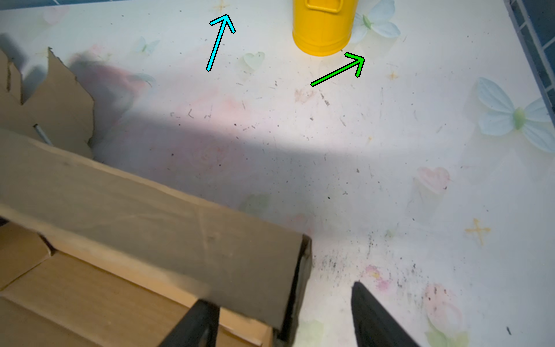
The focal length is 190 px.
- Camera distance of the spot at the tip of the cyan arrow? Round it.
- 14 inches
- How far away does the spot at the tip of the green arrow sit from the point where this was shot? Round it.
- 12 inches
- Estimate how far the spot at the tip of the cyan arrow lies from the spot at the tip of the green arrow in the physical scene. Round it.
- 10 inches
